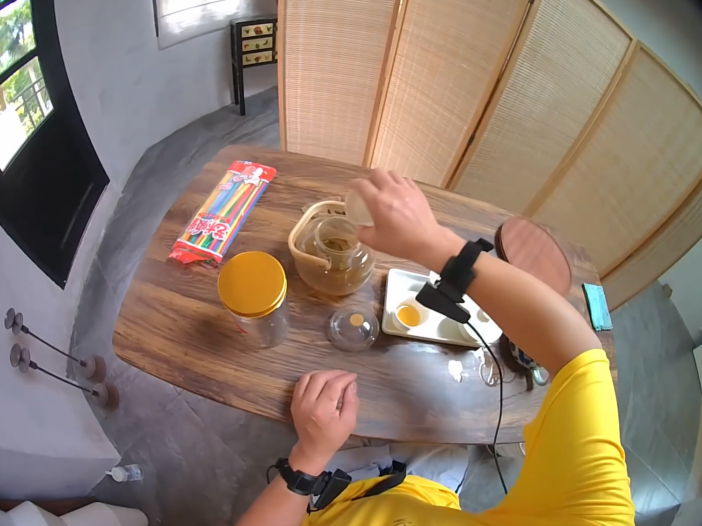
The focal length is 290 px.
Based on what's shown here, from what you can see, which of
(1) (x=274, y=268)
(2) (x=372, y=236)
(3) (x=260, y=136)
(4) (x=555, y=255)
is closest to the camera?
(1) (x=274, y=268)

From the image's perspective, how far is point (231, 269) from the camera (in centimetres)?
32.5

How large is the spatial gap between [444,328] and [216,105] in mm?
2231

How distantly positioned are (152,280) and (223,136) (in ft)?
5.432

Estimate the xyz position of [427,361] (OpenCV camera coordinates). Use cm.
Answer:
(13.3, 17.0, 46.3)

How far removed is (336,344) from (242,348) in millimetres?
154

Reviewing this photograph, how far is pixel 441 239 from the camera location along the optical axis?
0.322 meters

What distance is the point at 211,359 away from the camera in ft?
1.330

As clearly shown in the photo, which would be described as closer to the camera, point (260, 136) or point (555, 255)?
point (555, 255)

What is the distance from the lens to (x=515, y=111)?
78.5 centimetres

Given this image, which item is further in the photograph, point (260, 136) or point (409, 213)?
point (260, 136)

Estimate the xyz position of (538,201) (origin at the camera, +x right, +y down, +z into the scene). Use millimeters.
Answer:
(906, -302, 1146)

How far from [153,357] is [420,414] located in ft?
1.506

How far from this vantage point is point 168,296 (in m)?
0.449

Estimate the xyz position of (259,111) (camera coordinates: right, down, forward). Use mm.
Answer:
(-743, -1255, 2044)

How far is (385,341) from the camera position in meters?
0.469

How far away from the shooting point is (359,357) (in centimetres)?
44.7

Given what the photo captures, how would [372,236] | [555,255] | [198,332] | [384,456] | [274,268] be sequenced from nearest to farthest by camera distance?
1. [274,268]
2. [372,236]
3. [198,332]
4. [384,456]
5. [555,255]

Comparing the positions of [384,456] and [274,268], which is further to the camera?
[384,456]

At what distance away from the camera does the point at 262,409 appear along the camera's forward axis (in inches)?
14.79

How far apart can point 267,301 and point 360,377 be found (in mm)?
210

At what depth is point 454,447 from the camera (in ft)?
1.830

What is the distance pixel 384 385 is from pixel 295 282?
0.240m
